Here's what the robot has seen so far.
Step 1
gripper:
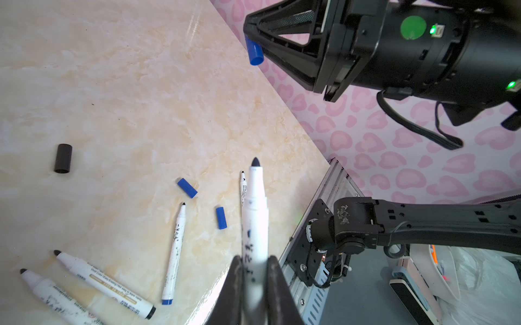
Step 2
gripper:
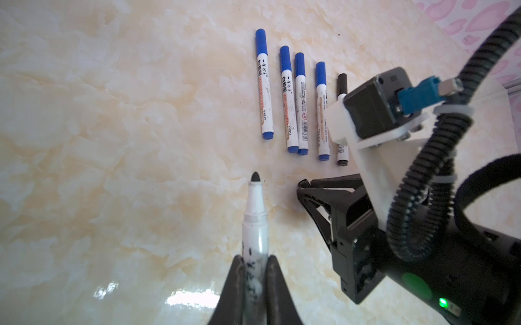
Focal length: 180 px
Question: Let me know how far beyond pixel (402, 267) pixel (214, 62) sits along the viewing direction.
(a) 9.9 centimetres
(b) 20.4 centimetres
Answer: a

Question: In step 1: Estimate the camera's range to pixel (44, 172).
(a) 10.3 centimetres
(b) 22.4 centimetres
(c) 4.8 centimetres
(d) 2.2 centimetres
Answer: b

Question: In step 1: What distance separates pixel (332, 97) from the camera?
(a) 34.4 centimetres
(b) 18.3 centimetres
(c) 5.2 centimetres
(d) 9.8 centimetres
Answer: b

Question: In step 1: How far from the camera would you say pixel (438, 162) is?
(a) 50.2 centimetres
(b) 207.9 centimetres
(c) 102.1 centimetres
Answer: a

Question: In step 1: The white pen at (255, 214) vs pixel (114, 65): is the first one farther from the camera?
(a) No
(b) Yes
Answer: a

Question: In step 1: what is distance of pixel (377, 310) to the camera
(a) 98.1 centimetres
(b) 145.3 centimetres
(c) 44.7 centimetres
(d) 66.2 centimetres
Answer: c

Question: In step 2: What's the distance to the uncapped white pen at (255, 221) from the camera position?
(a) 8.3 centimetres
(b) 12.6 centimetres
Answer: a

